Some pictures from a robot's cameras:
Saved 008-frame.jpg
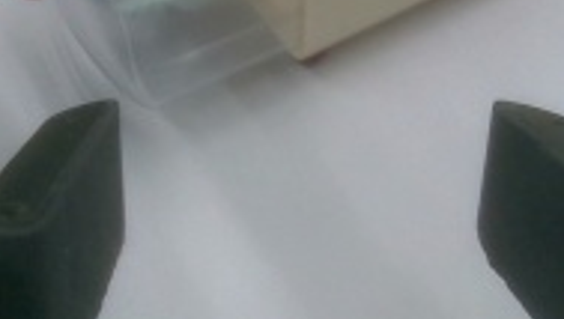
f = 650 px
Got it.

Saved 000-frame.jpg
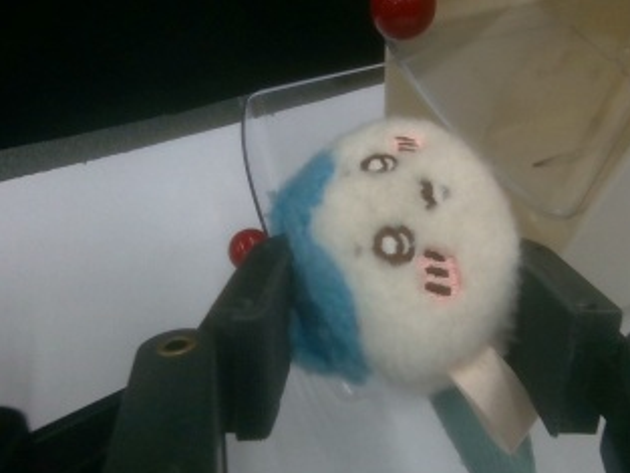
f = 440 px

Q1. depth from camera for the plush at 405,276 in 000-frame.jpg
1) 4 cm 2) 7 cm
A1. 2) 7 cm

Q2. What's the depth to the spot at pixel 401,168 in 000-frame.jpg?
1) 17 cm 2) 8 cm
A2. 2) 8 cm

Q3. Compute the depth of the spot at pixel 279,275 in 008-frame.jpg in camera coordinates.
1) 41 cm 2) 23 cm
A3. 2) 23 cm

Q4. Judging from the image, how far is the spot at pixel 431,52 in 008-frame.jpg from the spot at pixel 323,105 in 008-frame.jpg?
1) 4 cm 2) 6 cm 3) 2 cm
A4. 2) 6 cm

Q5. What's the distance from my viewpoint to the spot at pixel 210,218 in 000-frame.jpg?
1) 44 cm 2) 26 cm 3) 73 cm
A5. 2) 26 cm

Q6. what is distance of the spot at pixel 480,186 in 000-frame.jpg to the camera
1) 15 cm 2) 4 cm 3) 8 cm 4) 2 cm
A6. 3) 8 cm

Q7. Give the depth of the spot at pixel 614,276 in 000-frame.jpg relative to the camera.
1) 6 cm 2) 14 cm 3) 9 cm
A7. 2) 14 cm

